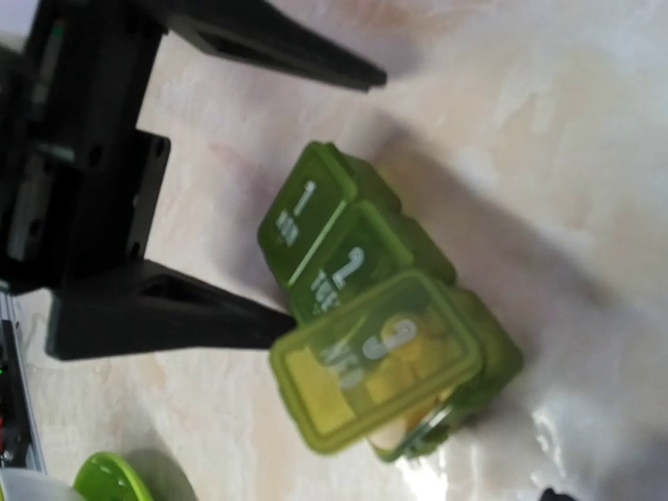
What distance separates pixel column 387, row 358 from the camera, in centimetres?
10.6 centimetres

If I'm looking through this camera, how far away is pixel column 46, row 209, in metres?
0.149 metres

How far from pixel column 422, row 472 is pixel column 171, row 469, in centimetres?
14.3 centimetres

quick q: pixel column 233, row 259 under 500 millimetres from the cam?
Yes

